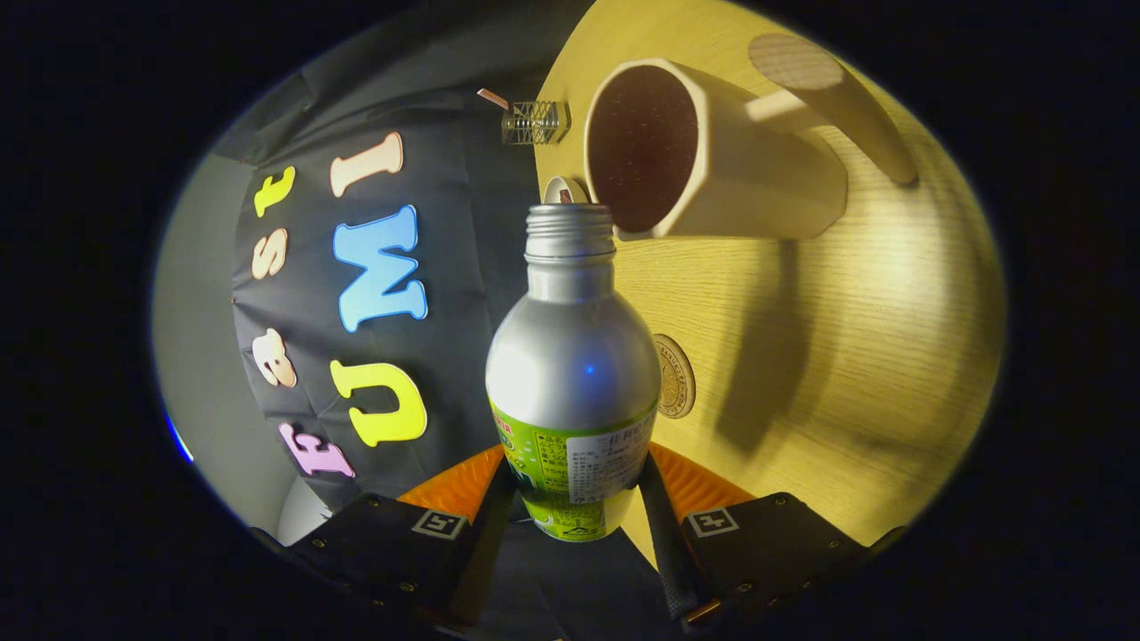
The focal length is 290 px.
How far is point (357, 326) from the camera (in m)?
0.631
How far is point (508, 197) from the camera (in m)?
0.680
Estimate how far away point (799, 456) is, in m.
0.151
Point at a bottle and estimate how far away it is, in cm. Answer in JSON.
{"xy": [570, 374], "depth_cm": 7.9}
